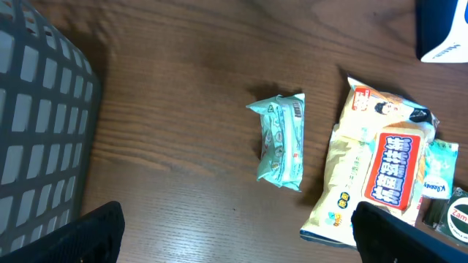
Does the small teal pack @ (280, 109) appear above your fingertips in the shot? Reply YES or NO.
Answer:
YES
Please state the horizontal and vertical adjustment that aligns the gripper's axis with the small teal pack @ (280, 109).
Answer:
right by 0.053 meters, then down by 0.028 meters
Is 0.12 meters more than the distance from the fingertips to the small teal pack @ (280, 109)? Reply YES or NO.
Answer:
NO
